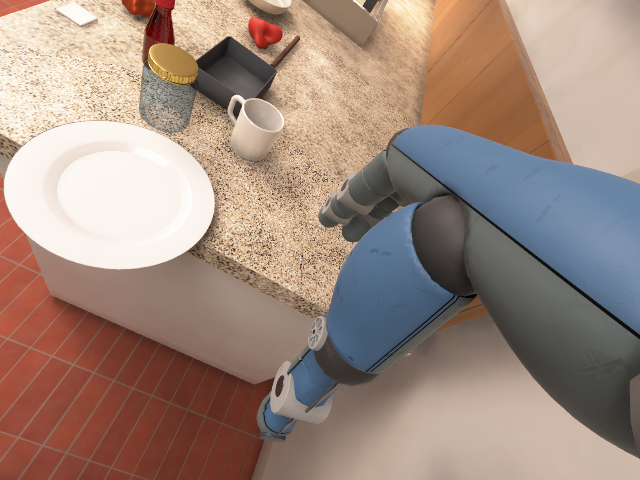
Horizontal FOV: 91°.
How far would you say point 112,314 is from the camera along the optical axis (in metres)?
1.118

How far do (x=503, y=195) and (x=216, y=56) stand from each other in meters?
0.859

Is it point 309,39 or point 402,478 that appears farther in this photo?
point 309,39

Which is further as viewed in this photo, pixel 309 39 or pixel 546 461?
pixel 309 39

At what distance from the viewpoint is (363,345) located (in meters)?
0.134

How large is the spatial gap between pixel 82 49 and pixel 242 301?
59.9cm

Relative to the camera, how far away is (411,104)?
4.154 feet

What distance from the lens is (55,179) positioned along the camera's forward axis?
471 mm

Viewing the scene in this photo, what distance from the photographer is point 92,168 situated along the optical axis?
509 millimetres

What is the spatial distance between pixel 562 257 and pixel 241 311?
0.793m

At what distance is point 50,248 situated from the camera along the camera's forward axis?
420 mm

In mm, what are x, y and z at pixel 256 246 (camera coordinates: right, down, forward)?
(-120, 12, 601)

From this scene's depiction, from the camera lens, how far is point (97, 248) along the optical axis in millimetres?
450

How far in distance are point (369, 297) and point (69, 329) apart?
137.6 cm

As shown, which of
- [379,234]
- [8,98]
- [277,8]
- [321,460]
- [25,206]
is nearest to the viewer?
[379,234]

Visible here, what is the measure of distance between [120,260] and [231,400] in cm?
102.3

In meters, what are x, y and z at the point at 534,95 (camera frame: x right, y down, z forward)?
(0.443, -0.298, 0.655)

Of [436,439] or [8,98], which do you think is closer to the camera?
[8,98]

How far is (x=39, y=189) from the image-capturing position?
17.64 inches

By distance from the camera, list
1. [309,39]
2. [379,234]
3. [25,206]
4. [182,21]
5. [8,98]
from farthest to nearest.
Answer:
[309,39], [182,21], [8,98], [25,206], [379,234]

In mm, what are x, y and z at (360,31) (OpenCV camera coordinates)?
(157, -810, 1232)

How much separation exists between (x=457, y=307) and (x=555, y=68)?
3.991ft

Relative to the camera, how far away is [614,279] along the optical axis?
0.064 m
